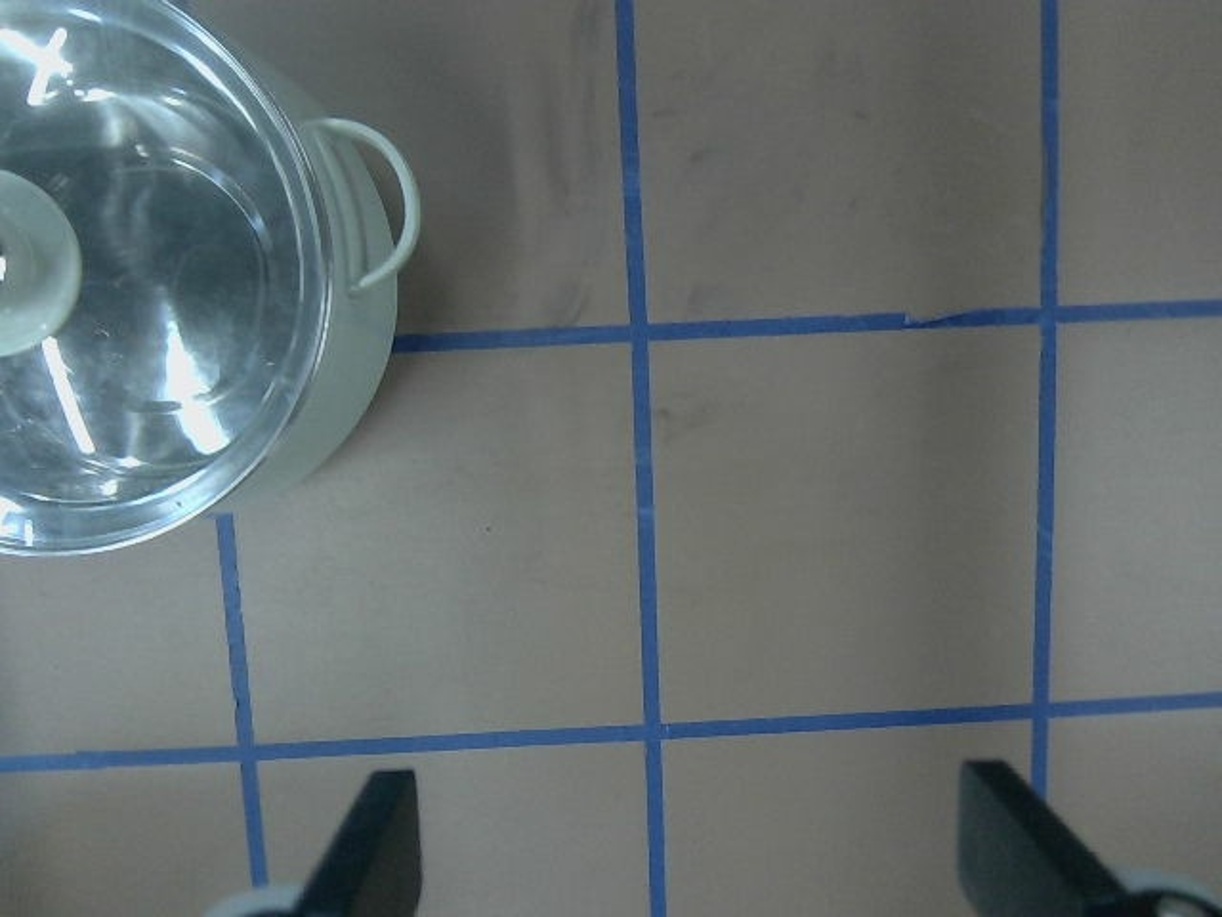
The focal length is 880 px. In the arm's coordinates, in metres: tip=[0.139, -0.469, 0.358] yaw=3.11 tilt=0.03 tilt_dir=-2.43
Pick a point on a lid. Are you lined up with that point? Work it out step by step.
Lid: at (167, 249)
Where the gripper would land: (626, 511)
Offset right in the picture ≈ -0.234 m
Offset up in the picture ≈ 0.146 m
Picture right, in the arm's axes = (cos(yaw), sin(yaw)) = (cos(3.11), sin(3.11)) = (-1.000, 0.032)
Picture up, in the arm's axes = (-sin(yaw), cos(yaw)) = (-0.032, -1.000)
Move = offset right × picture right + offset up × picture up = -0.234 × (-1.000, 0.032) + 0.146 × (-0.032, -1.000) = (0.229, -0.153) m
Goal = tip + move = (0.139, -0.469) + (0.229, -0.153) = (0.368, -0.622) m
Distance to move = √(0.229² + (-0.153)²) = 0.275 m
Lined up (within 0.02 m)? 0.275 ≥ 0.02, so no
